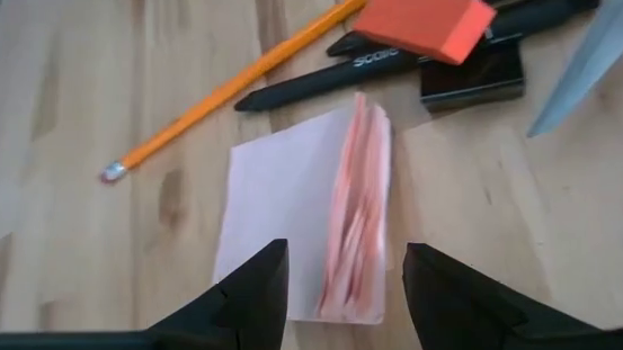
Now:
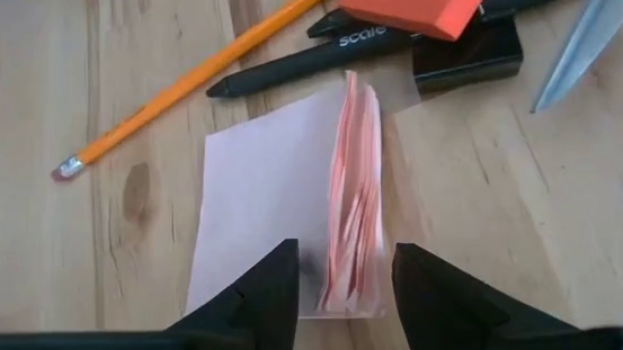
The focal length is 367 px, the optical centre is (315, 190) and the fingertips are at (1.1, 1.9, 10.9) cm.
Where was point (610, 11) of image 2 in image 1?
[614, 36]
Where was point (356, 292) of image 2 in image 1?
[353, 298]
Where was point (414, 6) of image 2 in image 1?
[422, 31]
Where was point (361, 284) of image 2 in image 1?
[358, 291]
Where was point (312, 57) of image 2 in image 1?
[329, 76]
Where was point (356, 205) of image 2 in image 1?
[358, 217]
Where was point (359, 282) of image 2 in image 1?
[357, 289]
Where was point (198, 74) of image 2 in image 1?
[227, 90]
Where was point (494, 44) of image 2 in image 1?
[499, 67]
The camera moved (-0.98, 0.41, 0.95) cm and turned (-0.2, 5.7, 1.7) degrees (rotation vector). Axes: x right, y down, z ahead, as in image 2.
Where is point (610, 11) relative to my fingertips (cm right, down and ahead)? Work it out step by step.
Same point in image 1: (614, 36)
Lens distortion: small
Corrected for the turn = (614, 36) rotated by (0.2, -5.7, -1.7) degrees = (554, 38)
Parallax in x = 554 - 610 = -56 px
Pixels from centre = 554 - 315 = 239 px
Depth = (focal length * move right - pixels from centre * move ahead) / parallax = (367 * (-0.98) - 239 * 0.95) / (-56) = (-359.66 - 227.05) / (-56) = -586.71 / (-56) = 10.5 cm
Right of the camera = (x - centre x) * depth / focal length = (610 - 315) * 10.5 / 367 = 8.4 cm
Down from the camera = (y - centre y) * depth / focal length = (11 - 190) * 10.5 / 367 = -5.1 cm
From the fingertips = (right, down, depth) - fingertips = (8.4, -5.1, 10.5) - (1.1, 1.9, 10.9) = (7.3, -7.0, -0.4) cm
Between the fingers? no
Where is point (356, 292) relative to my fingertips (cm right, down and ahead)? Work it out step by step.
Same point in image 1: (353, 298)
Lens distortion: small
Corrected for the turn = (353, 298) rotated by (0.2, -5.7, -1.7) degrees = (319, 295)
Parallax in x = 319 - 356 = -37 px
Pixels from centre = 319 - 315 = 4 px
Depth = (focal length * move right - pixels from centre * move ahead) / parallax = (367 * (-0.98) - 4 * 0.95) / (-37) = (-359.66 - 3.8) / (-37) = -363.46 / (-37) = 9.8 cm
Right of the camera = (x - centre x) * depth / focal length = (356 - 315) * 9.8 / 367 = 1.1 cm
Down from the camera = (y - centre y) * depth / focal length = (292 - 190) * 9.8 / 367 = 2.7 cm
From the fingertips = (right, down, depth) - fingertips = (1.1, 2.7, 9.8) - (1.1, 1.9, 10.9) = (0.0, 0.8, -1.1) cm
Between the fingers? yes
